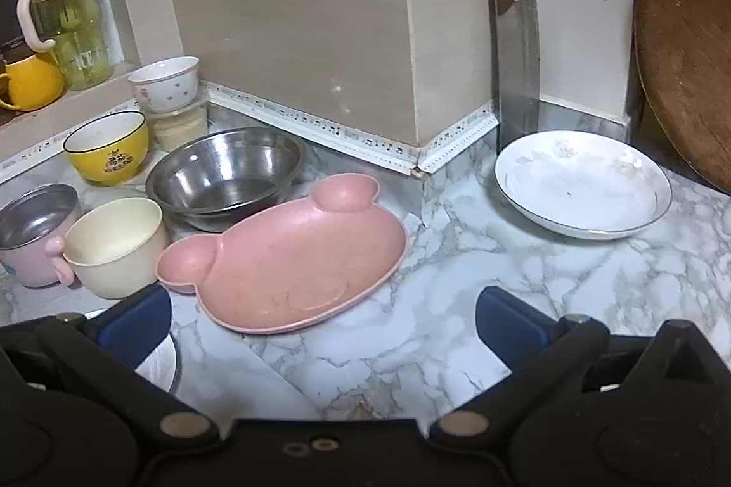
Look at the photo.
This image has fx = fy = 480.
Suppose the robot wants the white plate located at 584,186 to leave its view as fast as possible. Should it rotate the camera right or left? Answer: left
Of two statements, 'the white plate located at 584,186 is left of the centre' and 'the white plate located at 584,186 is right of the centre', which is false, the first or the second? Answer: the first
